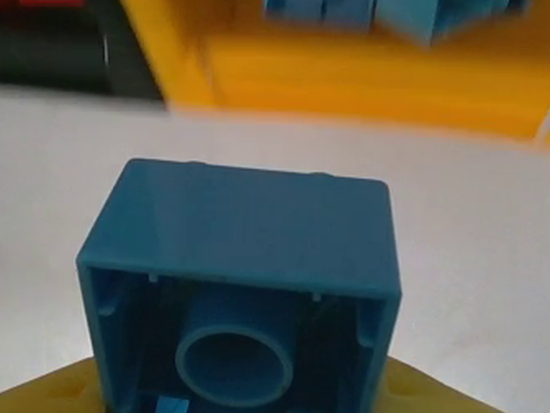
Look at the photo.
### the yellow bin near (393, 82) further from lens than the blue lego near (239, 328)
yep

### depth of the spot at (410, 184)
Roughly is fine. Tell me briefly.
The spot at (410, 184) sits 21 centimetres from the camera.

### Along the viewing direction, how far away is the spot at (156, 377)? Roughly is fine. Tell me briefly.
Along the camera's viewing axis, the spot at (156, 377) is 9 centimetres out.

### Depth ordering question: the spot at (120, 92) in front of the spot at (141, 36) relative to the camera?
nope

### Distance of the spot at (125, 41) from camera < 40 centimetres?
yep

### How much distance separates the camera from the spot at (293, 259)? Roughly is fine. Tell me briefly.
The estimated depth of the spot at (293, 259) from the camera is 7 centimetres.

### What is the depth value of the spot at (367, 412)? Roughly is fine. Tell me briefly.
The z-distance from the camera to the spot at (367, 412) is 7 centimetres.

